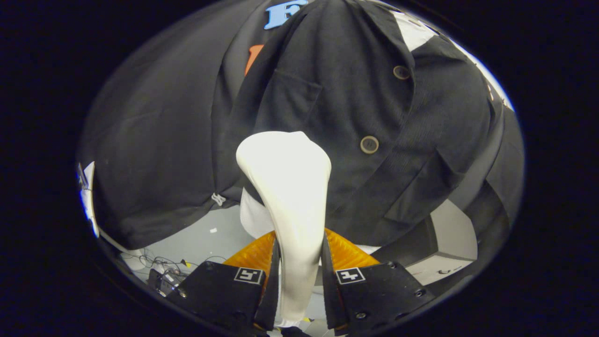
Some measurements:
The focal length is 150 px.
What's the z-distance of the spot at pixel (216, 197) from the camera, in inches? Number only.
40.5
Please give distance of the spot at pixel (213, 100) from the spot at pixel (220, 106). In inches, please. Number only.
2.1
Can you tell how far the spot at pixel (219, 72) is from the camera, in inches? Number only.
18.3
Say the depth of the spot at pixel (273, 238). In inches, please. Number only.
4.5
